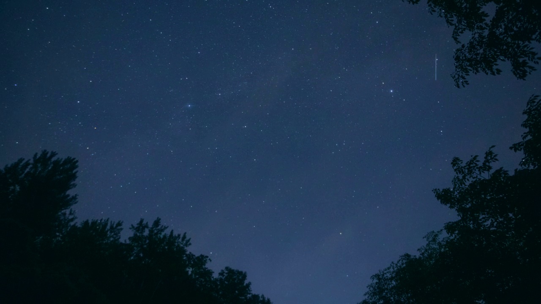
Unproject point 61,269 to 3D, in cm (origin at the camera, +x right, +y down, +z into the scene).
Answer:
(-1445, 809, 1620)

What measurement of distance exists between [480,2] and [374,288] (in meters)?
16.0

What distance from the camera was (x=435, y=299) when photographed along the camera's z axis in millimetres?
10680

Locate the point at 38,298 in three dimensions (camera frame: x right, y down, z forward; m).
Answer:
(-13.92, 8.79, 14.10)

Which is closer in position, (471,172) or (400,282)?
(471,172)

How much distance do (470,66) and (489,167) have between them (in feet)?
9.19

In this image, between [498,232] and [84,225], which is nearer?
[498,232]

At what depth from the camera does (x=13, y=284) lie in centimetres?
1336

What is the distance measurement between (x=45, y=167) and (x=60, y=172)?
1400 millimetres

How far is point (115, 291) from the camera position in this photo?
24438mm

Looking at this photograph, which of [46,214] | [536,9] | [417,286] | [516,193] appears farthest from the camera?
[46,214]

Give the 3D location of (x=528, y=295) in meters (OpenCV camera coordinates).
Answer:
(6.89, 3.85, 6.28)

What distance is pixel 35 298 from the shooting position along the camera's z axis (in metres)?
14.0

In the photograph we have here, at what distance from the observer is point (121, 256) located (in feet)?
89.0

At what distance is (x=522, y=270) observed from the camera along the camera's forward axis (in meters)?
6.34

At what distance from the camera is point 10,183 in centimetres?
2377

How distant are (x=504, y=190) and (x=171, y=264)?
29402 millimetres

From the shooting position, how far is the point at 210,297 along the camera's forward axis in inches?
1201

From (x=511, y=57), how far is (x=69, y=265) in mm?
32735

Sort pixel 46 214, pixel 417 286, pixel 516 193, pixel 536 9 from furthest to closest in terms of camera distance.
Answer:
pixel 46 214
pixel 417 286
pixel 516 193
pixel 536 9

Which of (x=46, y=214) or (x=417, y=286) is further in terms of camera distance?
(x=46, y=214)

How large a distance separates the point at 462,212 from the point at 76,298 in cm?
2323

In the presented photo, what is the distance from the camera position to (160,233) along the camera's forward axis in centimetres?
2808
